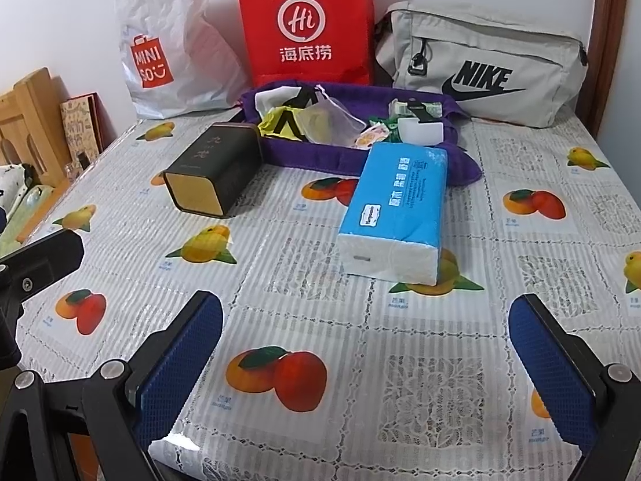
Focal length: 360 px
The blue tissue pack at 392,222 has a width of 8.6 centimetres.
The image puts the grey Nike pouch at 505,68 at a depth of 52.7 centimetres.
